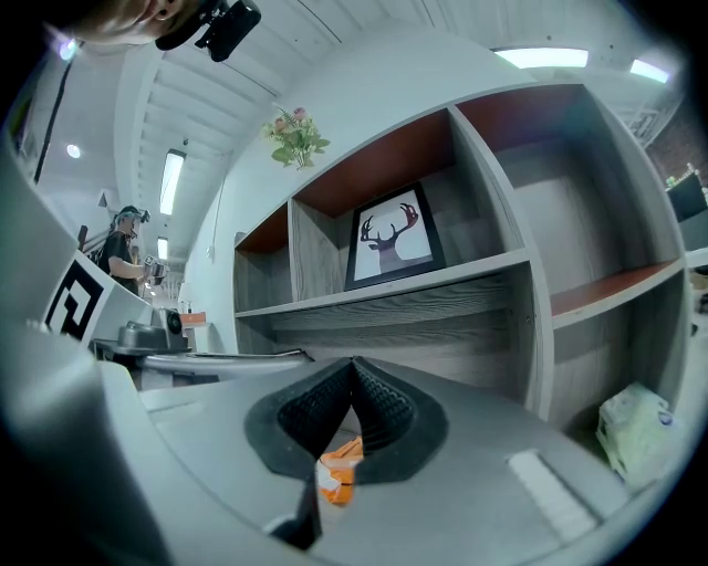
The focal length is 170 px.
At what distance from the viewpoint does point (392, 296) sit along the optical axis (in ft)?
0.95

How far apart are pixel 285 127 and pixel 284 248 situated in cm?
34.0

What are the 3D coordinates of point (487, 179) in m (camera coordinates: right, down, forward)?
(0.151, -0.110, 0.144)

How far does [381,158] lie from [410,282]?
209mm

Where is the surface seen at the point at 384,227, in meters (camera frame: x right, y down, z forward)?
(0.052, -0.086, 0.282)

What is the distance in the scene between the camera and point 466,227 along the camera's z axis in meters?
0.24

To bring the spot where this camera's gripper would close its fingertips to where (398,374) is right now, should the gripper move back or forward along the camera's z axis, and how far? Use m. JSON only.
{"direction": "back", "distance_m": 0.026}

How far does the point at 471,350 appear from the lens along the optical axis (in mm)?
224

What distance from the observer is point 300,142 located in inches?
13.79

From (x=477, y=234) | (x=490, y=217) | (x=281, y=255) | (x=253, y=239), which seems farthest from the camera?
(x=281, y=255)

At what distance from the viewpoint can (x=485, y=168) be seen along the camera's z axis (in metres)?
0.14

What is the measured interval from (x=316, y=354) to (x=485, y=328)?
1.225ft

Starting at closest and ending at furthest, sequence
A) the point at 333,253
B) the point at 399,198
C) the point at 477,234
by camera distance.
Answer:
the point at 477,234 < the point at 399,198 < the point at 333,253

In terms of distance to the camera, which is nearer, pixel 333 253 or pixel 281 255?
pixel 333 253

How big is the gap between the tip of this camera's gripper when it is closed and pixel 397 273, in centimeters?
14.8

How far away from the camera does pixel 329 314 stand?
0.37 metres

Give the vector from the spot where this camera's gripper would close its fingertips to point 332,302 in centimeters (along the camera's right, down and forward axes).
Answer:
(-2.2, -1.9, 11.0)

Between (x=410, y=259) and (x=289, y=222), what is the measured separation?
22.2 cm

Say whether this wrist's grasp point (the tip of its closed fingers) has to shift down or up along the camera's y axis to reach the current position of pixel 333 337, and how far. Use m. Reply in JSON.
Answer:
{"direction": "down", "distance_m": 0.089}

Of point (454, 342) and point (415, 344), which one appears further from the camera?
point (415, 344)

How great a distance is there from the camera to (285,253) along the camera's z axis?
499 mm

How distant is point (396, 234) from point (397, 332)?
174 mm

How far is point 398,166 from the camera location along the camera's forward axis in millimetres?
256

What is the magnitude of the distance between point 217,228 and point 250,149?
667mm

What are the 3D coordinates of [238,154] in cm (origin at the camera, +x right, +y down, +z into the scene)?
(-107.2, -113.2, 114.9)

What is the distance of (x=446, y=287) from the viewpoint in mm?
243

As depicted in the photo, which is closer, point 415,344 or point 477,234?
point 477,234
